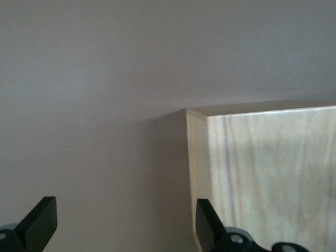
From the end effector fingertips to the box @ (269,170) it is 33.8 centimeters.
